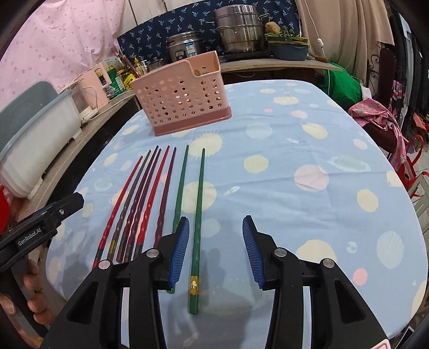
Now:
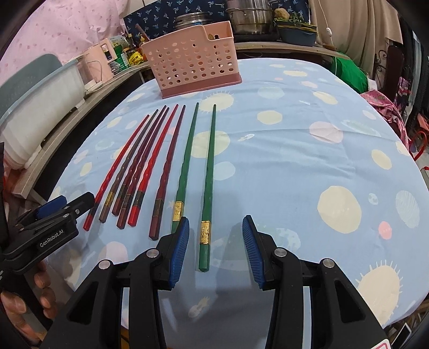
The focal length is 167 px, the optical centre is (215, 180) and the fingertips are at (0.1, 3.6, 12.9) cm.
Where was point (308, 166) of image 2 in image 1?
[288, 222]
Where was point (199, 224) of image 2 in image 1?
[189, 278]
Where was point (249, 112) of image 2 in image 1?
[236, 158]
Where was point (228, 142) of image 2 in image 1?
[215, 197]
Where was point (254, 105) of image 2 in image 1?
[242, 149]
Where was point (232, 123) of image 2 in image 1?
[219, 173]
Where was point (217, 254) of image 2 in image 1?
[204, 302]
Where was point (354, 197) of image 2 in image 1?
[331, 249]
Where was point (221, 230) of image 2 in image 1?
[207, 283]
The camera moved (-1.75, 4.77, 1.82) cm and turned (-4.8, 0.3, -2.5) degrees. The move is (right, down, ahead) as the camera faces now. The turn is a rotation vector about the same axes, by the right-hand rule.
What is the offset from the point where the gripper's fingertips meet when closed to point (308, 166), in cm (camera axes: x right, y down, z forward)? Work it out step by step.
Match in image 1: (288, 222)
Lens distortion: too large to triangulate
Depth ≈ 14.9 cm
Right of the camera ≈ 9.3 cm
Down from the camera ≈ -1.4 cm
From the fingertips = (right, down, depth) - fingertips = (9.3, -1.4, 14.9) - (0.1, 3.6, 12.9) = (9.2, -5.0, 2.0) cm
Between the fingers? no
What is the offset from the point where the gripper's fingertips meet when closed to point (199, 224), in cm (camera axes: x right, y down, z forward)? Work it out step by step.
Match in image 1: (189, 278)
Lens distortion: too large to triangulate
Depth ≈ 13.8 cm
Right of the camera = (x - centre x) * depth / focal length = (199 - 215) * 13.8 / 167 = -1.3 cm
Down from the camera = (y - centre y) * depth / focal length = (224 - 180) * 13.8 / 167 = 3.6 cm
From the fingertips = (right, down, depth) - fingertips = (-1.3, 3.6, 13.8) - (0.1, 3.6, 12.9) = (-1.4, 0.0, 0.9) cm
Between the fingers? maybe
